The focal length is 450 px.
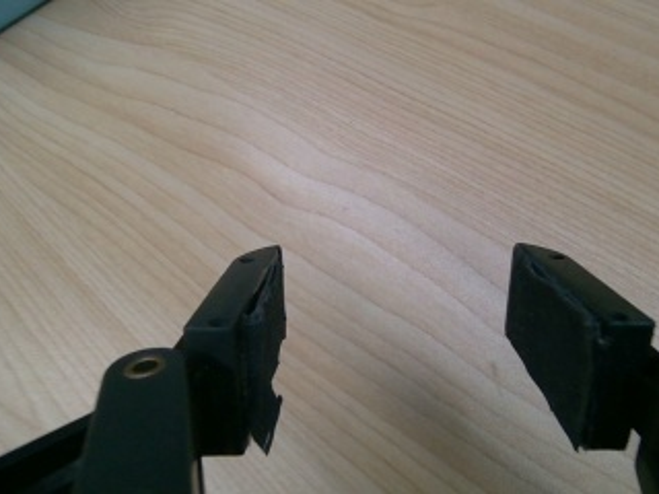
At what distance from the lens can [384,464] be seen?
127 millimetres

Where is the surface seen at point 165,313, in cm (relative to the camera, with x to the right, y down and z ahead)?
(-5.6, 2.3, 15.7)

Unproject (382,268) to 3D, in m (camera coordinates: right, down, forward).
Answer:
(0.018, 0.007, 0.154)

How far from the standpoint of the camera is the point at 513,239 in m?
0.152

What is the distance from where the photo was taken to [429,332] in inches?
5.60

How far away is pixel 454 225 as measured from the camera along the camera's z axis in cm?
15.8

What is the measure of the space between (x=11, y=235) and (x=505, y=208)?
189 mm

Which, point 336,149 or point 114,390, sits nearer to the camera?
point 114,390

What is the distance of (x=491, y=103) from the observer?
181 mm

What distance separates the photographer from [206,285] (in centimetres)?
16.0

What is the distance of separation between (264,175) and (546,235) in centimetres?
10.7

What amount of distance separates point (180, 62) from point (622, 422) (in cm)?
22.1

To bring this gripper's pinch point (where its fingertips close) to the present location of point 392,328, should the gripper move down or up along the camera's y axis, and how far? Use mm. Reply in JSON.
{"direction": "down", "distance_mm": 20}

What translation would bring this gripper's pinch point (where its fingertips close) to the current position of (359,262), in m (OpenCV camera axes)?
(-0.006, -0.001, 0.045)

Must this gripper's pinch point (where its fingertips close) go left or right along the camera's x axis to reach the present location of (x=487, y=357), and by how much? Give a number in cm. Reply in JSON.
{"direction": "right", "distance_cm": 3.3}

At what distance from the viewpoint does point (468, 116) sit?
0.180 metres

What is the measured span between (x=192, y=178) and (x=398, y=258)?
89 mm

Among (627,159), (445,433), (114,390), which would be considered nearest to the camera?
(114,390)

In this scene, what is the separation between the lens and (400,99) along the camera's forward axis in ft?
0.616

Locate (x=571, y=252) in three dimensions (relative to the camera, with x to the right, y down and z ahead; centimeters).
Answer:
(8.3, 0.2, 14.8)

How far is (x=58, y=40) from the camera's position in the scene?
235 millimetres

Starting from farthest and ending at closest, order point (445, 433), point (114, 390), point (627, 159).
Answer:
point (627, 159), point (445, 433), point (114, 390)

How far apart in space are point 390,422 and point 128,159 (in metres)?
0.147

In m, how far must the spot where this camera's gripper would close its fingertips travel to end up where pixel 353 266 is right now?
0.045

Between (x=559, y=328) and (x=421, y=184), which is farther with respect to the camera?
(x=421, y=184)

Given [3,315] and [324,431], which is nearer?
[324,431]

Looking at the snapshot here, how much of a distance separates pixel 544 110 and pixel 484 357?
0.106 meters
